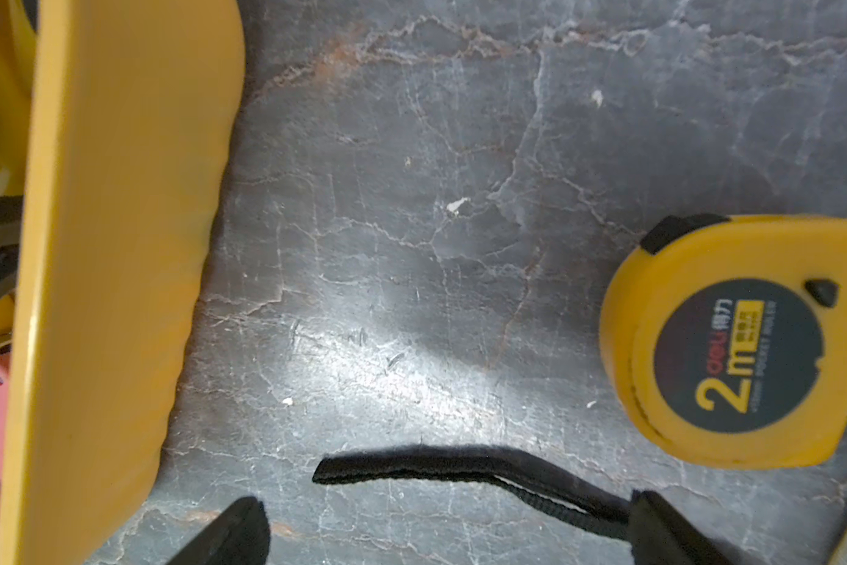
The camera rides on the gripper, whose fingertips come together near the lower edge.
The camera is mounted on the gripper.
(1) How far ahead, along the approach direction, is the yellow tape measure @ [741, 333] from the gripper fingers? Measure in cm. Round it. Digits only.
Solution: 2
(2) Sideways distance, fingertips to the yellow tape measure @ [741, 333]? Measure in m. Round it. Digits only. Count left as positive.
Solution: -0.07
